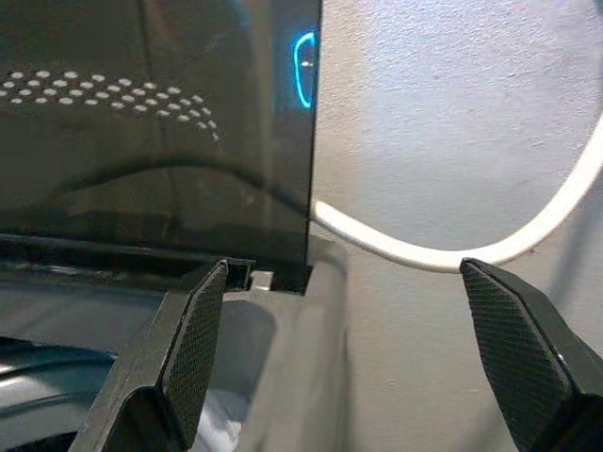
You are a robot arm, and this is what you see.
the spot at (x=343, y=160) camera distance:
17.0 in
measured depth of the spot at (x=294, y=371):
7.8 in
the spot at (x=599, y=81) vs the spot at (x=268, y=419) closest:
the spot at (x=268, y=419)
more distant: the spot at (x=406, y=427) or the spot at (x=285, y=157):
the spot at (x=406, y=427)
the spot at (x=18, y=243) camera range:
12.9 in
